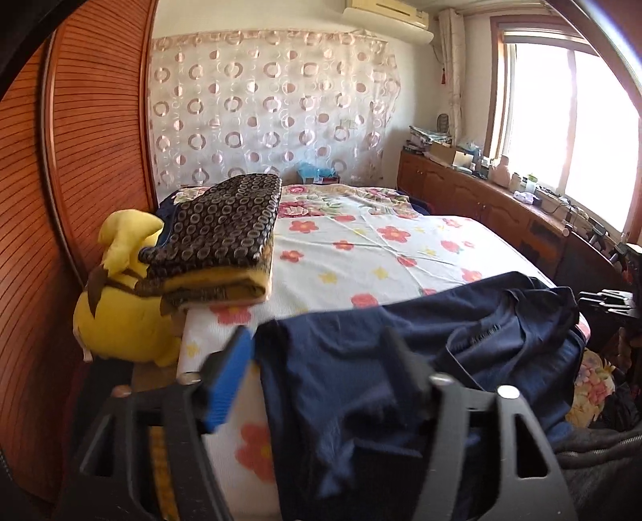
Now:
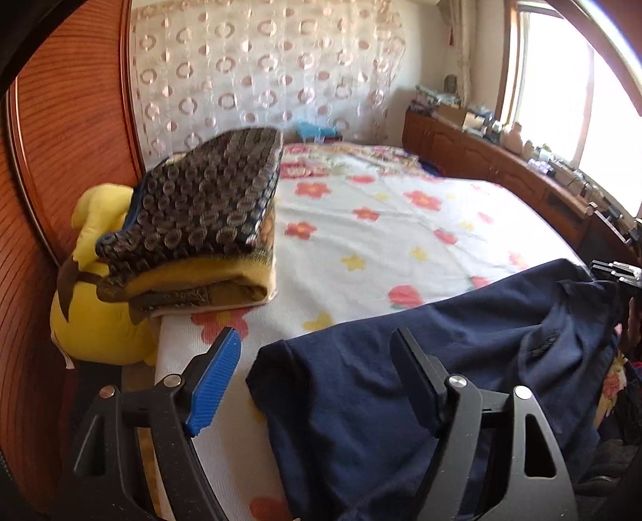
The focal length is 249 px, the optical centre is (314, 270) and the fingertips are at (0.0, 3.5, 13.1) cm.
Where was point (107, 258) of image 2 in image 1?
[148, 264]
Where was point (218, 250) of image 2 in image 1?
[234, 262]
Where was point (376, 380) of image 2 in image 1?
[334, 347]
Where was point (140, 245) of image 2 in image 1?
[178, 256]
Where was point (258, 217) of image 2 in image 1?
[261, 242]
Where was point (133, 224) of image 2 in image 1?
[167, 242]
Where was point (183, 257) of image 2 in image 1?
[208, 266]
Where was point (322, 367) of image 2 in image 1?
[297, 334]
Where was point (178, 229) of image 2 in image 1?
[207, 247]
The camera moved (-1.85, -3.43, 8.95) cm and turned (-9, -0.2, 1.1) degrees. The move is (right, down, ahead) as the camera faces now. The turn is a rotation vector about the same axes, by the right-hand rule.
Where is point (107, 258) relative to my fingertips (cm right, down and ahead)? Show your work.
Match in image 1: (148, 264)
Lens distortion: too large to triangulate
Depth ≈ 17.0 cm
Right of the camera ≈ -19.2 cm
Down from the camera ≈ -1.1 cm
Offset = (right, down, depth) - fingertips = (-19.2, -1.1, 17.0) - (0.0, 3.5, 13.1) = (-19.2, -4.6, 3.9) cm
Between the fingers? no
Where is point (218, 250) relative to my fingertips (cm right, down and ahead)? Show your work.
Match in image 1: (234, 262)
Lens distortion: small
Corrected for the turn = (234, 262) rotated by (9, 0.2, -1.1) degrees = (233, 224)
Shift in y = 224 - 250 = -26 px
Pixels from centre = 224 - 270 = -46 px
Depth = (focal length * move down - pixels from centre * move ahead) / shift = (249 * (-3.43) - (-46) * 8.95) / (-26) = (-854.07 - (-411.7)) / (-26) = -442.37 / (-26) = 17.0 cm
Right of the camera ≈ -6.9 cm
Down from the camera ≈ -1.4 cm
Offset = (right, down, depth) - fingertips = (-6.9, -1.4, 17.0) - (0.0, 3.5, 13.1) = (-6.9, -4.9, 3.9) cm
Between the fingers? no
